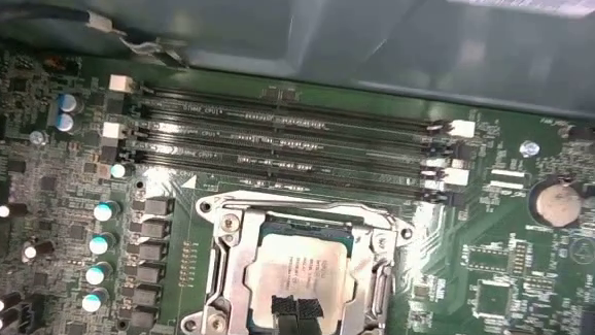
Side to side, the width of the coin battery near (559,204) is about 2.0 centimetres.
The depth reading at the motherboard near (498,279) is 19.3 centimetres.
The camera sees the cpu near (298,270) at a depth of 18.5 centimetres.
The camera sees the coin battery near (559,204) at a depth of 18.7 centimetres.
